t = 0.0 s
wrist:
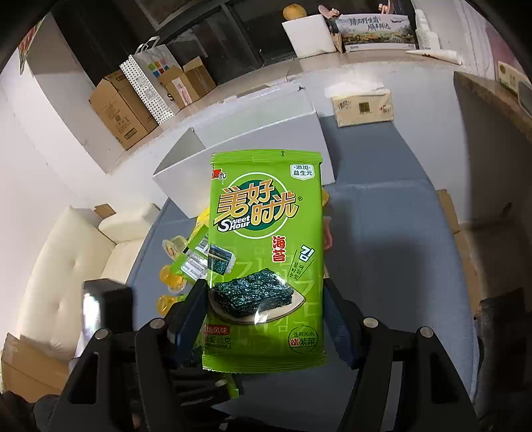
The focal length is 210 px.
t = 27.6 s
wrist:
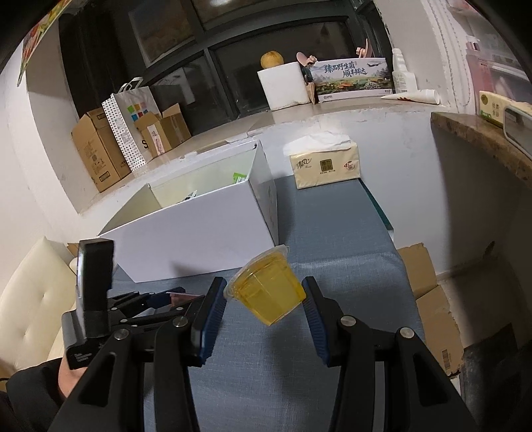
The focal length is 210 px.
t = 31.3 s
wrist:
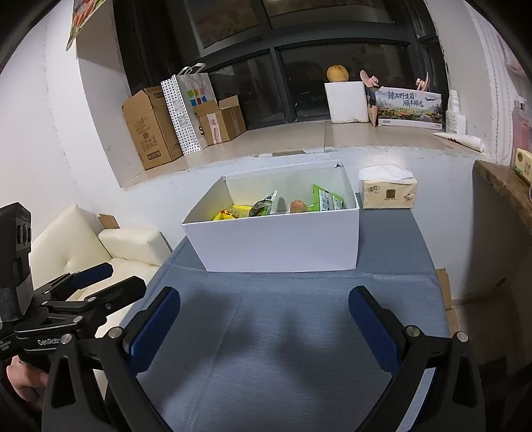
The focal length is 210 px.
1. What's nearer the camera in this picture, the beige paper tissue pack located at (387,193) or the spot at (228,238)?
The spot at (228,238) is the nearer one.
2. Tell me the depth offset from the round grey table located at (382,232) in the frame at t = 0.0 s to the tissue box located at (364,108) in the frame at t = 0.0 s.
Around 4.6 inches deeper.
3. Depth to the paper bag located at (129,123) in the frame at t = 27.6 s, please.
Close to 27.1 inches.
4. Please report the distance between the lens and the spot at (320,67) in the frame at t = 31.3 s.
Roughly 28.4 inches.
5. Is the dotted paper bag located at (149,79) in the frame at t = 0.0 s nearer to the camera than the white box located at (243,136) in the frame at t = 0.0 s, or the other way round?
The white box, I think.
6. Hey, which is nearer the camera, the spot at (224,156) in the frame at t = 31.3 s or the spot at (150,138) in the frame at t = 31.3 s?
The spot at (224,156) in the frame at t = 31.3 s, I think.
